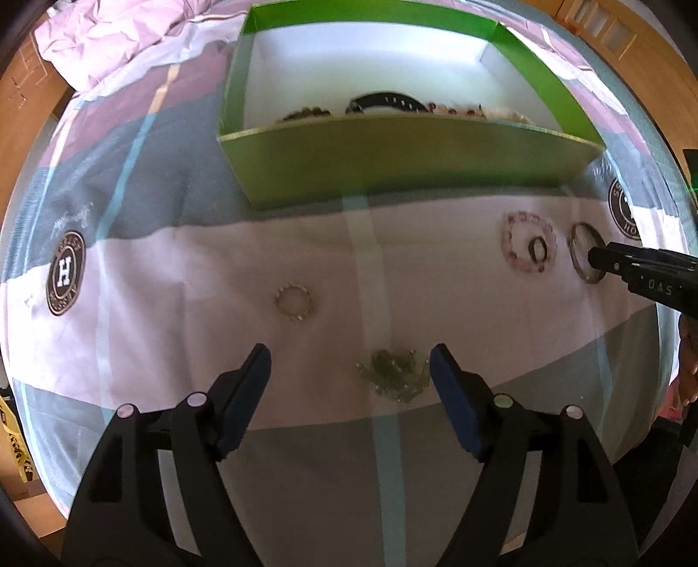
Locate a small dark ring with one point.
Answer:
[538, 251]

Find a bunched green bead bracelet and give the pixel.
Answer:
(395, 374)

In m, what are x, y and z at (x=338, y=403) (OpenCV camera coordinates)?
(-0.006, 0.071, 0.139)

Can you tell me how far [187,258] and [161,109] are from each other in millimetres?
194

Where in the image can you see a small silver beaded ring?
(279, 300)

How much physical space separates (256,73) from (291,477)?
0.338 meters

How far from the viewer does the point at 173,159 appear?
0.563ft

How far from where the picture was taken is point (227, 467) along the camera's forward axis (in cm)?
12.2

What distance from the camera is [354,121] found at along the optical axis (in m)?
0.103

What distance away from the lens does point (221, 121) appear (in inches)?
3.83

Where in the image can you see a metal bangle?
[572, 244]

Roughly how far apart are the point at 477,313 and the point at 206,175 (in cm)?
21.2

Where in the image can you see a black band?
[384, 101]

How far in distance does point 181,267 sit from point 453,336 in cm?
17.7

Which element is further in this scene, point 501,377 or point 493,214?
point 493,214

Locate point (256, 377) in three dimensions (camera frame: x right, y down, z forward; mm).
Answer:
(-36, 38, 94)

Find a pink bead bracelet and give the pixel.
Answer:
[508,244]

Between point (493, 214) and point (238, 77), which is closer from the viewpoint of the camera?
point (238, 77)

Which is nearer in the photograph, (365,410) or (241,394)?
(241,394)

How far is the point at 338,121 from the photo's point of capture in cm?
10.1

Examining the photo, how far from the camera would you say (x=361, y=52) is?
0.214 metres

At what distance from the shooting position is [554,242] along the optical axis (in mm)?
172

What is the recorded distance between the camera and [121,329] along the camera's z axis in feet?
0.448
